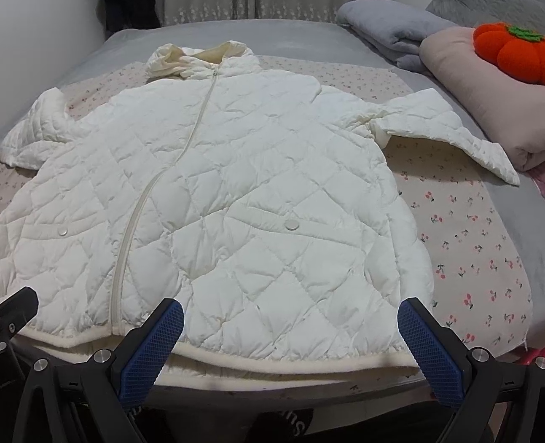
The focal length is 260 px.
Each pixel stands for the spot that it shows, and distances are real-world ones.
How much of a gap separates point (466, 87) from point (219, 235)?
0.724 m

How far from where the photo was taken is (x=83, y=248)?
0.203 meters

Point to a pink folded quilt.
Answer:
(534,107)

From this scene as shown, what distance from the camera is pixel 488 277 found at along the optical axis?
8.74 inches

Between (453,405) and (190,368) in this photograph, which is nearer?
(453,405)

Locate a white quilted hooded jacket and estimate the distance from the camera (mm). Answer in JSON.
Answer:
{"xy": [214, 204], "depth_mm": 241}

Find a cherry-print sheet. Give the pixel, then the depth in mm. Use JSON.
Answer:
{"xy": [471, 233], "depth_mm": 263}

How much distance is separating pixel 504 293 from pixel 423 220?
0.147m

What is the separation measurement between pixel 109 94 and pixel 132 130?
1.213 ft

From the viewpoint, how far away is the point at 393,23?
2.165ft

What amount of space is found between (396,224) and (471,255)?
13.7 cm

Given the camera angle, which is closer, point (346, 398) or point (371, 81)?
point (346, 398)

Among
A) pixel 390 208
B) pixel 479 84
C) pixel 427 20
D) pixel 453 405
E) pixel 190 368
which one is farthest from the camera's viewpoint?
pixel 427 20

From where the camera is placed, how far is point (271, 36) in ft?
2.592

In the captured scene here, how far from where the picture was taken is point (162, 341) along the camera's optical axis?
9.1cm

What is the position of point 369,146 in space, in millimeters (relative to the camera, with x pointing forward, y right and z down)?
(310, 125, -97)

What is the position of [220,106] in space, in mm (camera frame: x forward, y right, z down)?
(397, -89, -192)

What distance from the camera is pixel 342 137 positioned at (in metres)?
0.327

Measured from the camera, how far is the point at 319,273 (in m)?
0.202

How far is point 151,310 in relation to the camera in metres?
0.156

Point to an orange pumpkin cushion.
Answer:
(526, 54)
